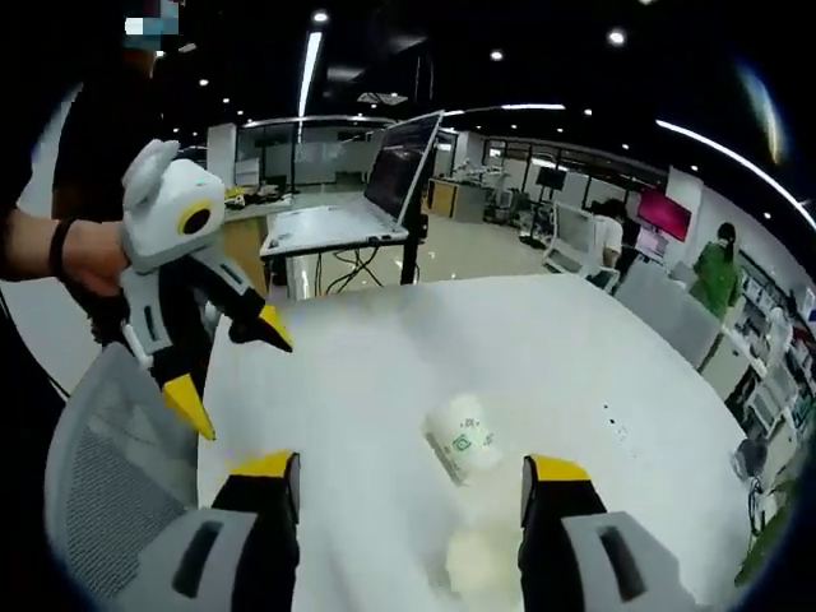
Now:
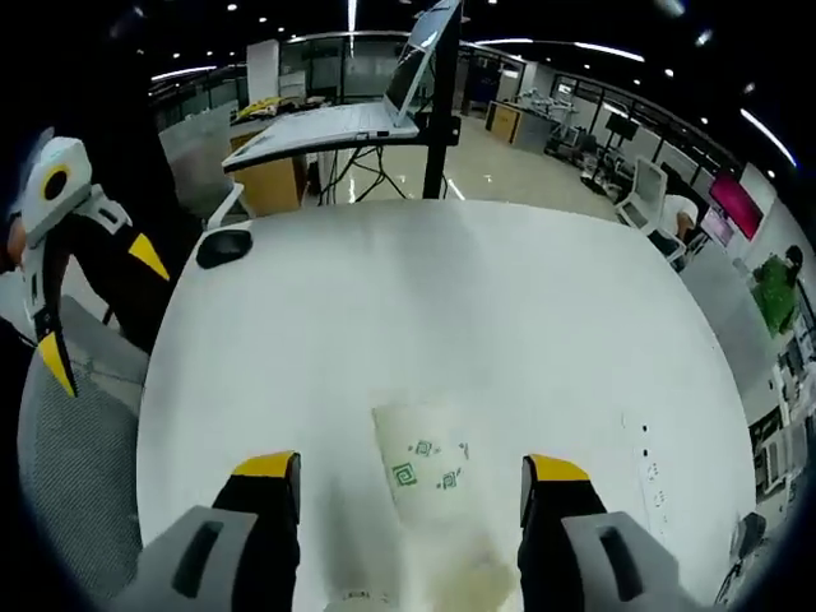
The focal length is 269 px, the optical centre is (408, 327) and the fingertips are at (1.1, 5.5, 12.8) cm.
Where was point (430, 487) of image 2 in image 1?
[479, 446]
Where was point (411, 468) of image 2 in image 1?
[465, 437]
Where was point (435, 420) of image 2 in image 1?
[471, 407]
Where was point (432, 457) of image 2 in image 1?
[476, 427]
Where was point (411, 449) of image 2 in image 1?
[462, 425]
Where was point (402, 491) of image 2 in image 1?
[462, 454]
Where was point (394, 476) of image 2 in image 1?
[454, 446]
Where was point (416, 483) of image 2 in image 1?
[470, 447]
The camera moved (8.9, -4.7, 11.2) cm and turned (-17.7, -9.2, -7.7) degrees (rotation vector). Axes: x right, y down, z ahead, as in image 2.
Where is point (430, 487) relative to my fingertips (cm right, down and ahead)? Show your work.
Match in image 1: (479, 446)
Lens distortion: significant, but it mostly cancels in the depth
Without the rotation = (479, 446) rotated by (17.7, 9.2, 7.7) degrees = (508, 370)
Shift in y = 370 − 487 = -117 px
Pixels from centre = 370 − 327 = 43 px
Depth = (focal length × move down − pixels from centre × move ahead) ÷ shift = (269 × (-4.7) − 43 × 11.2) ÷ (-117) = (-1264.3 − 481.6) ÷ (-117) = -1745.9 ÷ (-117) = 14.9 cm
Right of the camera ≈ 1.4 cm
Down from the camera ≈ 10.2 cm
Offset = (right, down, depth) − fingertips = (1.4, 10.2, 14.9) − (1.1, 5.5, 12.8) = (0.3, 4.7, 2.1) cm
Between the fingers? no
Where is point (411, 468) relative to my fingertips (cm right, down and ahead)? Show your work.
Match in image 1: (465, 437)
Lens distortion: small
Without the rotation = (465, 437) rotated by (17.7, 9.2, 7.7) degrees = (496, 360)
Shift in y = 360 − 468 = -108 px
Pixels from centre = 360 − 327 = 33 px
Depth = (focal length × move down − pixels from centre × move ahead) ÷ shift = (269 × (-4.7) − 33 × 11.2) ÷ (-108) = (-1264.3 − 369.6) ÷ (-108) = -1633.9 ÷ (-108) = 15.1 cm
Right of the camera ≈ 0.2 cm
Down from the camera ≈ 8.8 cm
Offset = (right, down, depth) − fingertips = (0.2, 8.8, 15.1) − (1.1, 5.5, 12.8) = (-0.9, 3.3, 2.3) cm
Between the fingers? no
